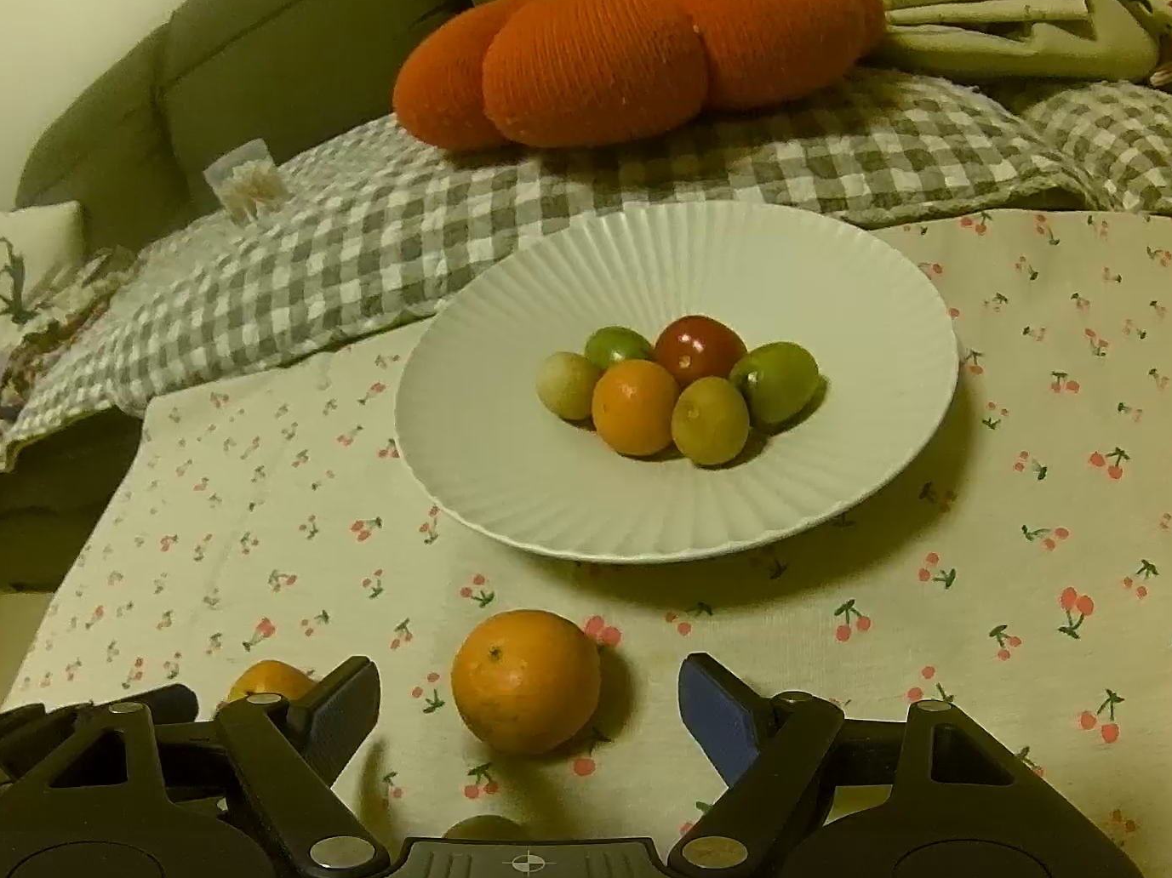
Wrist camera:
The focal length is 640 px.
If this photo were printed on clear film and viewed from the back, would the green fruit at [777, 377] be on the right or left of the bigger orange at [527, 672]? Answer in JSON.
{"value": "left"}

Pushing it away from the image centre, which direction does the green fruit at [777, 377] go: right or left? Answer in JSON.
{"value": "right"}

